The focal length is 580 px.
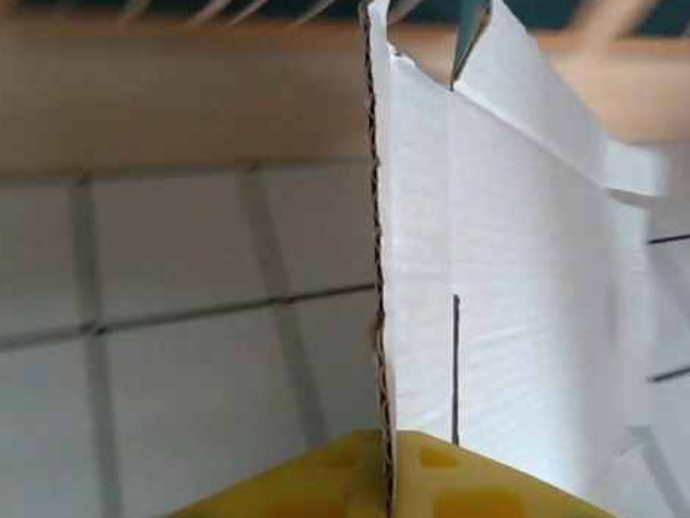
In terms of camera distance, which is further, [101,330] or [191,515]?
[101,330]

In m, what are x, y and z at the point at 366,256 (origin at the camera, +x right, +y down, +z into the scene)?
(0.014, -0.002, 0.369)

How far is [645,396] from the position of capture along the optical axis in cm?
36.6

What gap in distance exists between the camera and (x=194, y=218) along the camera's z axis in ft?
1.153

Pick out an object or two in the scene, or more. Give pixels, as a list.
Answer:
- corrugated card (521, 263)

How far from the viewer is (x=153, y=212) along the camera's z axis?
0.347 meters

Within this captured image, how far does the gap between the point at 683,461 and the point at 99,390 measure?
34.1 centimetres

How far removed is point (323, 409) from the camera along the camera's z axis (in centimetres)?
31.0

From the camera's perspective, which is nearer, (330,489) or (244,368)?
(330,489)

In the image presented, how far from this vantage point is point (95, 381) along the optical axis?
0.952ft

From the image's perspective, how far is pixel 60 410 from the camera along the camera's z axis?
11.01 inches

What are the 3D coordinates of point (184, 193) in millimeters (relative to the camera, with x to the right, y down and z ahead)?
(-98, -40, 359)

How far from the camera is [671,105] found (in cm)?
46.4

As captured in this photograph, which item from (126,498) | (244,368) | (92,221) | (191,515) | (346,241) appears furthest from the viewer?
(346,241)

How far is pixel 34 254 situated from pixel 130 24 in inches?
5.28

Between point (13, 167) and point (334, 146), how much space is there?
0.619 ft

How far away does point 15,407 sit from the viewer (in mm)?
275

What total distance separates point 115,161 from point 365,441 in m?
0.303
